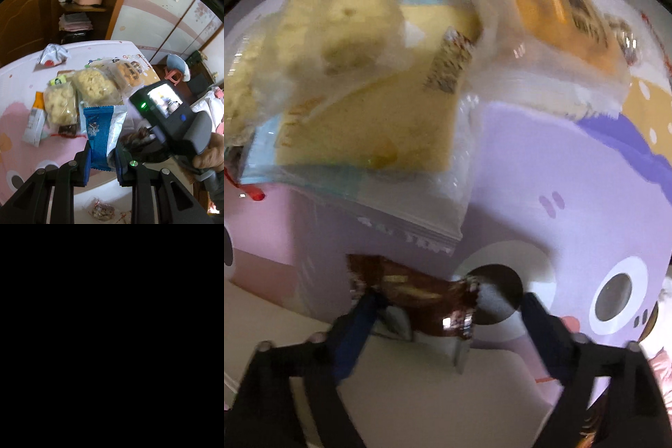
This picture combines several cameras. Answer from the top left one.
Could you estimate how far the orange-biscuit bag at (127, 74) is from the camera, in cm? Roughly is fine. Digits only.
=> 25
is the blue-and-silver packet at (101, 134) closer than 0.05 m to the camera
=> no
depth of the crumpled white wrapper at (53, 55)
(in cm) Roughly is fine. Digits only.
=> 23
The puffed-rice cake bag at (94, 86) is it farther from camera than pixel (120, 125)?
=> yes
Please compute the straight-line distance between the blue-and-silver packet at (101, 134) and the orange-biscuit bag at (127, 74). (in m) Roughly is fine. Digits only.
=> 0.19
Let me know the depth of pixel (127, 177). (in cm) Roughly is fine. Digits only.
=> 7
